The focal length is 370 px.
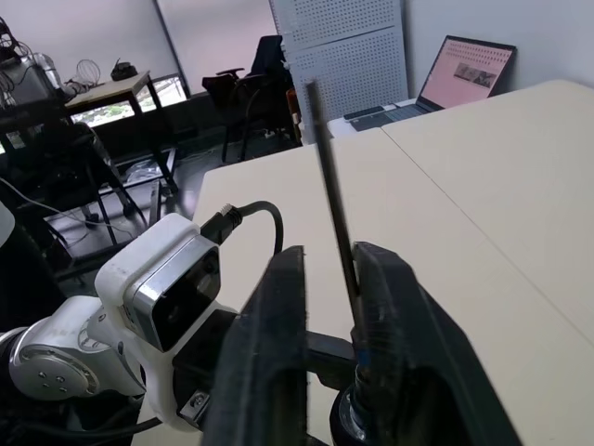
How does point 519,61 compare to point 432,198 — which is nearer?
point 432,198

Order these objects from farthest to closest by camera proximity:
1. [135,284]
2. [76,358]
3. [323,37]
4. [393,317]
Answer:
[323,37]
[76,358]
[135,284]
[393,317]

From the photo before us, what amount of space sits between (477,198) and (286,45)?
1.244 metres

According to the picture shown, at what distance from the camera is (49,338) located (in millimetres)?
237

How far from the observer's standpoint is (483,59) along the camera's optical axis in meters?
0.959

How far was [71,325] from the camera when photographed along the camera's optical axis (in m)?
0.244

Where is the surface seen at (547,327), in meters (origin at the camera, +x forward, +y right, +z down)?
(0.304, 0.213, 0.086)

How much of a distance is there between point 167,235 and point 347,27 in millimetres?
1515

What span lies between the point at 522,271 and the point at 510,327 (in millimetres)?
75

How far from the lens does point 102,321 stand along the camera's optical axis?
0.769ft

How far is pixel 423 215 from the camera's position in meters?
0.476

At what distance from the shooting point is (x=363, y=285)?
79 mm

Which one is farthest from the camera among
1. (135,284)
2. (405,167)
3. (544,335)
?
(405,167)

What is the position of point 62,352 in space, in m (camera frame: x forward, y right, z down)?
(0.233, -0.150, 0.083)

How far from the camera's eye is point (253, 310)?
0.071 meters

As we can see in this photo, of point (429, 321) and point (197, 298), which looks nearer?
point (429, 321)

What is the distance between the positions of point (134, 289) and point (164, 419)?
0.083 meters

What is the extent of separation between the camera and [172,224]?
15.7 centimetres

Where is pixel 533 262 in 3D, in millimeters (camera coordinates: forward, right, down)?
(366, 242, 38)

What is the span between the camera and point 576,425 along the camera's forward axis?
0.243 meters

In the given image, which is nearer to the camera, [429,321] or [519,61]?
[429,321]

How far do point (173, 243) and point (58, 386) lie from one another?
0.176 meters

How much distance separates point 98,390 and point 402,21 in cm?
157.3
